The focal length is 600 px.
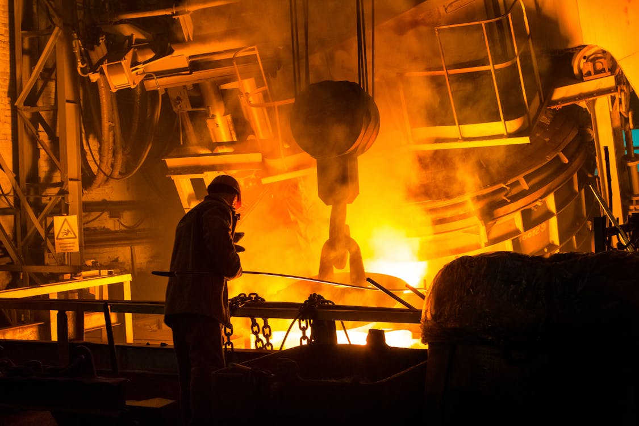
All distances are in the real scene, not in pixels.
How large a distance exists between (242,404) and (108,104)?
7.60 metres

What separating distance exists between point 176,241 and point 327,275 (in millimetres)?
985

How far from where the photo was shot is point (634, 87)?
4.12 m

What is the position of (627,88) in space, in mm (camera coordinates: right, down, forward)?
(2964, -1195, 5750)

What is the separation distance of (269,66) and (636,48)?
3.42 metres

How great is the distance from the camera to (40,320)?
677 centimetres

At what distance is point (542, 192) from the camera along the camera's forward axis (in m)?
5.65

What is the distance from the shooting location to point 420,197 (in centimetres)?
585

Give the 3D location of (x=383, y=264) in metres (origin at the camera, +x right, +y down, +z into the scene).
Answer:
(0.65, 0.53, 6.04)

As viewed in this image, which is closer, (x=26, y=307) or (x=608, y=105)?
(x=26, y=307)

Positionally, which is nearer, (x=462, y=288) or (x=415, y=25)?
(x=462, y=288)

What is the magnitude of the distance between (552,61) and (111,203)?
24.4 ft

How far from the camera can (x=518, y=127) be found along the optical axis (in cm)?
552

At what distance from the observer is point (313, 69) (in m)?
6.07

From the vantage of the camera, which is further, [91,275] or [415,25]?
[91,275]

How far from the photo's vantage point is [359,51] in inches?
156

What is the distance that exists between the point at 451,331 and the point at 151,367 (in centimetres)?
286

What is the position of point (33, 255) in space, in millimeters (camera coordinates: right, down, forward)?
(-4235, 626, 8836)

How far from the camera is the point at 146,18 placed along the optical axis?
7836 mm

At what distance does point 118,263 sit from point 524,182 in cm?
739

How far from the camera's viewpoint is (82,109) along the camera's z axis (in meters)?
9.72

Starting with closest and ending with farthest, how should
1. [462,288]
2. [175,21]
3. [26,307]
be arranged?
[462,288] → [26,307] → [175,21]

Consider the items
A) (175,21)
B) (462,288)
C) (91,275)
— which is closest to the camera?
(462,288)
